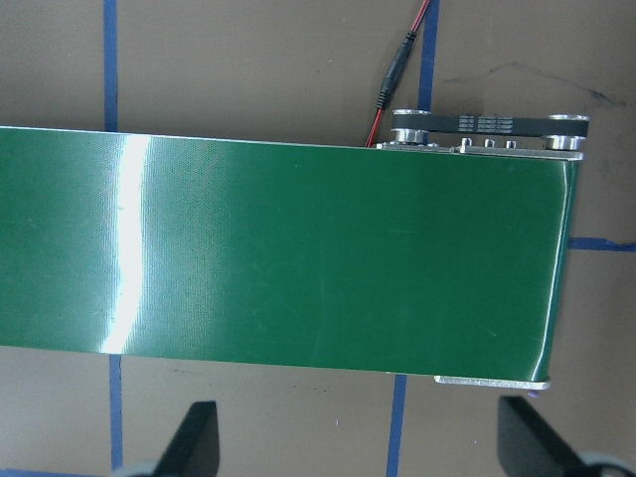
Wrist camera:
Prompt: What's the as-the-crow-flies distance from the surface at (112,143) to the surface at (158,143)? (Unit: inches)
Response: about 1.2 in

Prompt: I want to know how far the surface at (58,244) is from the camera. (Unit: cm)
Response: about 30.5 cm

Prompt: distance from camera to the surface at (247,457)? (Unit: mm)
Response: about 405 mm

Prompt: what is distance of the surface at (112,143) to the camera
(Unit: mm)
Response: about 293 mm

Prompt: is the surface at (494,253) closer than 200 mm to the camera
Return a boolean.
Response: false

